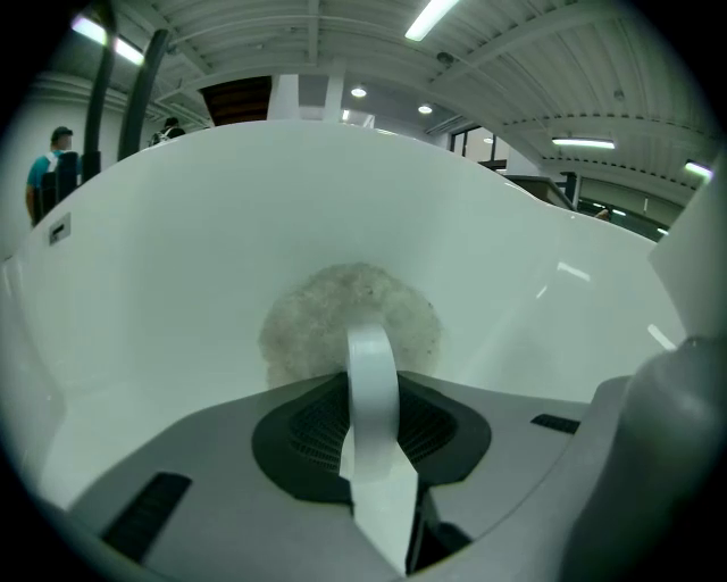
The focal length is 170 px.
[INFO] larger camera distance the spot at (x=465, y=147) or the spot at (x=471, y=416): The spot at (x=465, y=147).
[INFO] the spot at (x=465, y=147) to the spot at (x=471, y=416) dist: 9.18 m.
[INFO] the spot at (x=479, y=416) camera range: 0.05 m.
